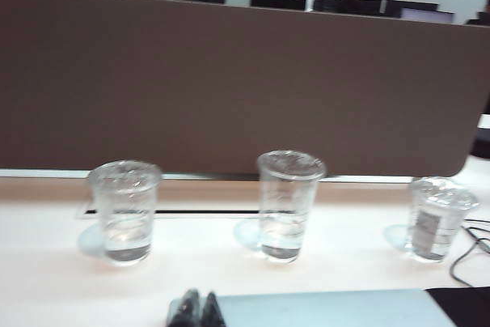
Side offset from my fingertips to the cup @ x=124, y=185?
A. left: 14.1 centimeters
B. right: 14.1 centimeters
A
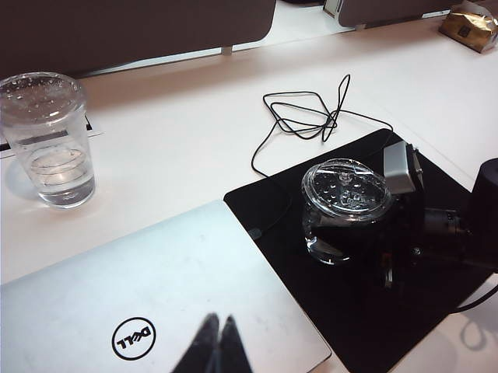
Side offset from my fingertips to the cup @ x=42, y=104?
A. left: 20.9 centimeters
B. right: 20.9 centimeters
A
